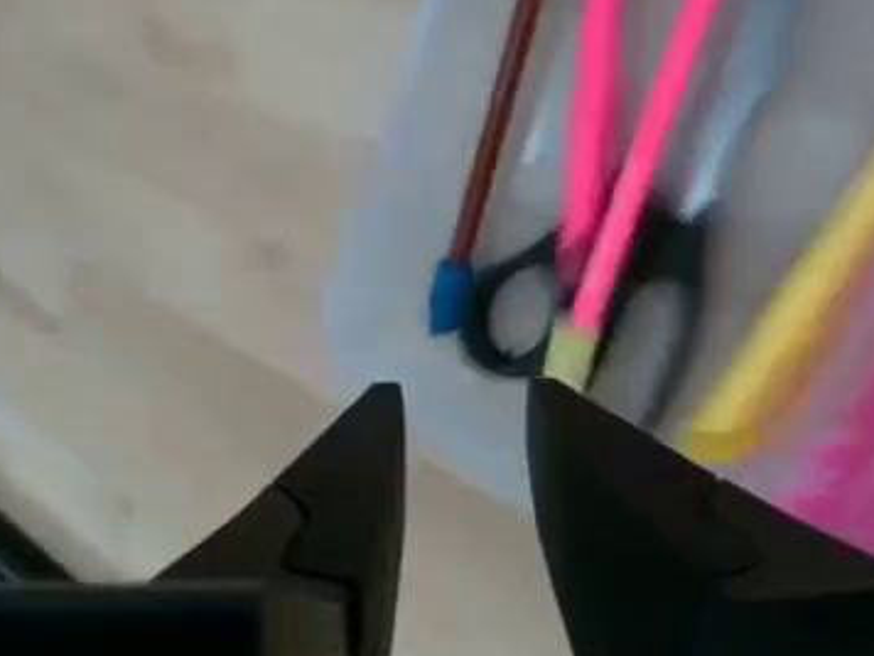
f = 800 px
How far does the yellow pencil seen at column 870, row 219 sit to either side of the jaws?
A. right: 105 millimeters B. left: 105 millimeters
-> A
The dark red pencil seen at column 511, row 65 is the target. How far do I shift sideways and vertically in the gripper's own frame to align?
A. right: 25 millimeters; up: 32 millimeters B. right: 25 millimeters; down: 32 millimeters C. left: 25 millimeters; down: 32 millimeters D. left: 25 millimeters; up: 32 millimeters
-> A
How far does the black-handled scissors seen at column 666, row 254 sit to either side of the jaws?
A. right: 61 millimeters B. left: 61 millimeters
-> A
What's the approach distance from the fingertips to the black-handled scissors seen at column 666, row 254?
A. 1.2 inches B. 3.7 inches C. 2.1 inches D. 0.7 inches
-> B
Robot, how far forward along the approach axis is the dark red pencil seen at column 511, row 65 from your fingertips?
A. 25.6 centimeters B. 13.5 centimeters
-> B
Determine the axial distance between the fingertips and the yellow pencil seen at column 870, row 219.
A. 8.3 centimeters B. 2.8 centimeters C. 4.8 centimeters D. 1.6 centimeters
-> A
